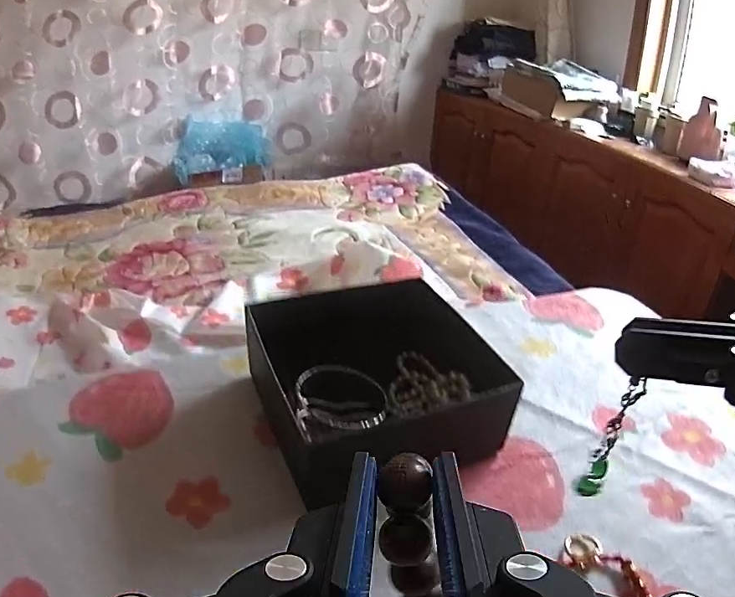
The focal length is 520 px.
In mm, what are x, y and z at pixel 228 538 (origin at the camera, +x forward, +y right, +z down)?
(238, -74, 122)

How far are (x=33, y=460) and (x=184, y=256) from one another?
894mm

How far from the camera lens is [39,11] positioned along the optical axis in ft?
4.60

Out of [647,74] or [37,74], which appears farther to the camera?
[647,74]

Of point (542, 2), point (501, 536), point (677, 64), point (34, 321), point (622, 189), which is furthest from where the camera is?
point (542, 2)

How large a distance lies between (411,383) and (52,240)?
1157 mm

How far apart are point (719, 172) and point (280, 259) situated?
1.21 metres

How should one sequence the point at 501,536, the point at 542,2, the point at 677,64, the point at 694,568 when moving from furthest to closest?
1. the point at 542,2
2. the point at 677,64
3. the point at 694,568
4. the point at 501,536

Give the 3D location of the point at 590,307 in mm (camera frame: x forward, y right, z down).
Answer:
(467, 215, 7)

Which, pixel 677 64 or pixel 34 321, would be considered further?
pixel 677 64

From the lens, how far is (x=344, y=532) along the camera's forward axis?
0.08 meters

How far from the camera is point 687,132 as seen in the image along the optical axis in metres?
1.41

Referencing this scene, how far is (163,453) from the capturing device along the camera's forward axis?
0.930 ft

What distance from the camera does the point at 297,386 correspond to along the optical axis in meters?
0.31

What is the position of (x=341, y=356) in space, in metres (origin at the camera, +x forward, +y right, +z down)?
(0.356, -0.018, 0.040)

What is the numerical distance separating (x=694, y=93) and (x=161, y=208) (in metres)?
1.94

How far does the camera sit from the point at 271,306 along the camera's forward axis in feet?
1.08

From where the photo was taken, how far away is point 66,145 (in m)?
1.71

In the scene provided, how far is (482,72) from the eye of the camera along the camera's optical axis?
6.704 feet

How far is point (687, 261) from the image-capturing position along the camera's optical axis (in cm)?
125.3

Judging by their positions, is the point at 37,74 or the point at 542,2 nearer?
the point at 37,74

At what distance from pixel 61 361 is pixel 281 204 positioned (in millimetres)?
754

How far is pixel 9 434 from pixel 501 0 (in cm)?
252.7
